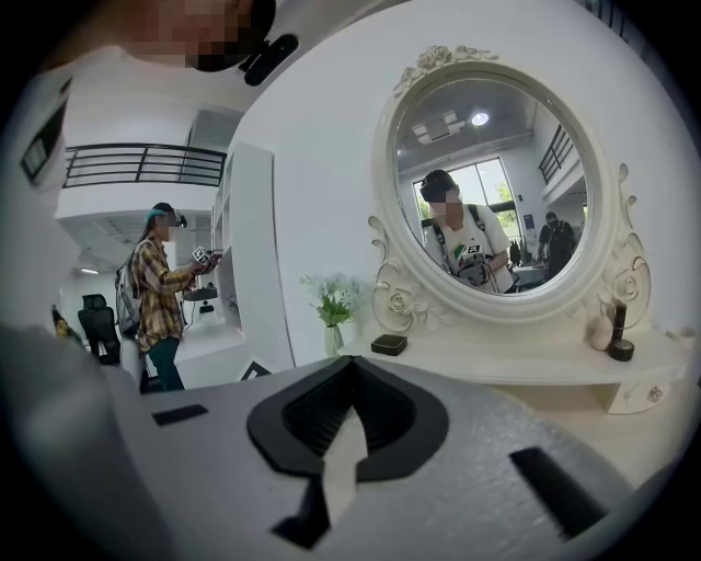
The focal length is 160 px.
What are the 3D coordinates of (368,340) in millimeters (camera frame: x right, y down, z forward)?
(43, 173, 417)

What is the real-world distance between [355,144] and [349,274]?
1.406 feet

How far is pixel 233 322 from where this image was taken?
3.713ft

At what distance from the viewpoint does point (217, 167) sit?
225.2cm

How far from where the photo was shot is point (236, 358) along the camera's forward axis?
2.219 feet

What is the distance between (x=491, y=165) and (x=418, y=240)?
234 millimetres

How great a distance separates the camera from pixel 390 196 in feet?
1.23

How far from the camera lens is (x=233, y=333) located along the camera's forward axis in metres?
0.88

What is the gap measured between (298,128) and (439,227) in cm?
88.9

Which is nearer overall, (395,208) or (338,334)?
(395,208)

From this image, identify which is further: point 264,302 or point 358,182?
point 264,302

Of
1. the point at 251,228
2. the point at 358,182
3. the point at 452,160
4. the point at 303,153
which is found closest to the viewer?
the point at 452,160

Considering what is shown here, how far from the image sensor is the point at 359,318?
20.06 inches

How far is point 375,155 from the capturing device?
1.253 feet

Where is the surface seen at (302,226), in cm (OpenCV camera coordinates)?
(-21.4, -21.0, 68.3)

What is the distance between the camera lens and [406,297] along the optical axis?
0.37 metres

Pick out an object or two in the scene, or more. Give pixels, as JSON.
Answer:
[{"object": "person", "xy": [160, 288]}]

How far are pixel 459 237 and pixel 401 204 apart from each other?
161mm
